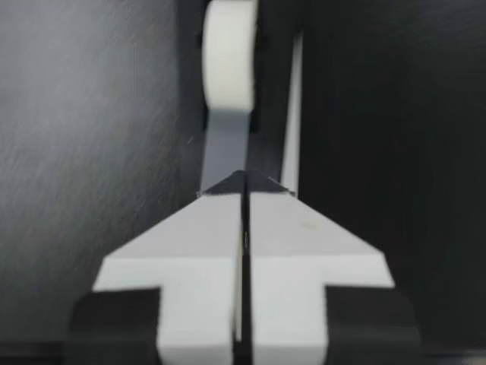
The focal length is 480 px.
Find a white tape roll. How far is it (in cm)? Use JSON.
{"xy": [230, 22], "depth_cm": 20.4}
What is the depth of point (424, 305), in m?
0.273
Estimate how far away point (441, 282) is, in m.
0.271
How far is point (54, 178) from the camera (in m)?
0.285
